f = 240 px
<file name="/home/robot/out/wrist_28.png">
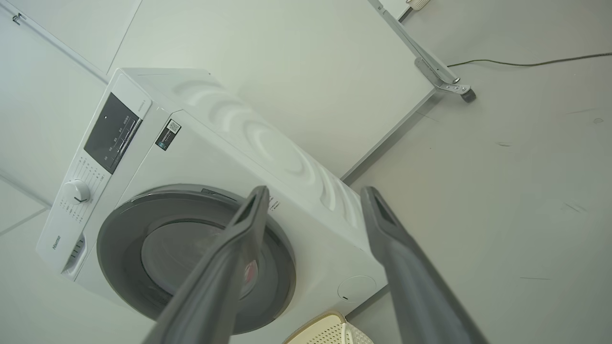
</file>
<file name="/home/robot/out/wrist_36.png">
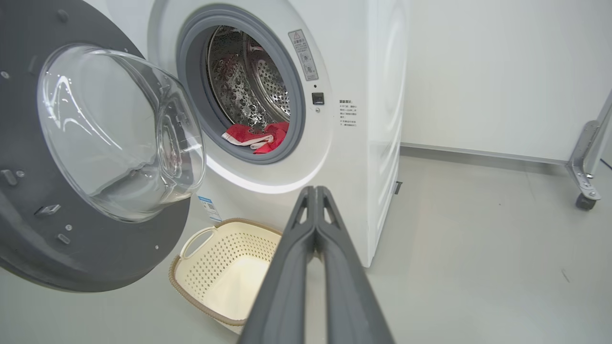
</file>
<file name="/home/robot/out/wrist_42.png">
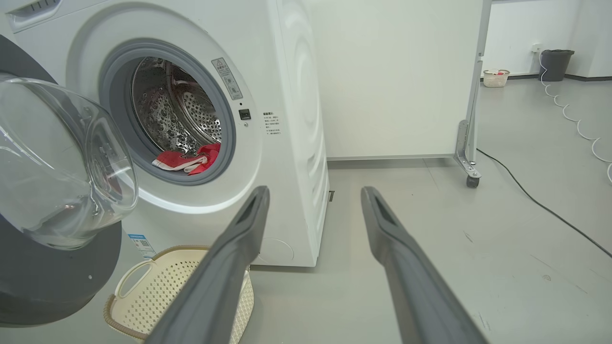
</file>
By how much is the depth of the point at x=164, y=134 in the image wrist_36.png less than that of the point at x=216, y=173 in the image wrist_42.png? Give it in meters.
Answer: 0.164
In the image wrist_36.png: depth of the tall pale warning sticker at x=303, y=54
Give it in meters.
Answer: 0.393
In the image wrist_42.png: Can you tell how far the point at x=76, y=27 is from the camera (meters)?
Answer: 0.442
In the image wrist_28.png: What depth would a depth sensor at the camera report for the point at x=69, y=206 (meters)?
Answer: 0.531
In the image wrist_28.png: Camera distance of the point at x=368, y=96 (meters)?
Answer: 1.044
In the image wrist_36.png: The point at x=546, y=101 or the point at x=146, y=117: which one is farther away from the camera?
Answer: point at x=546, y=101
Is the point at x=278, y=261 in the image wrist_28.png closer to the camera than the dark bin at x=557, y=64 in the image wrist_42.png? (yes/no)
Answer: yes
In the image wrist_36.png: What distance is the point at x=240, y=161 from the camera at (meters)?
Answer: 0.627
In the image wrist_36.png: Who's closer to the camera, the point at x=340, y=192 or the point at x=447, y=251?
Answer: point at x=340, y=192
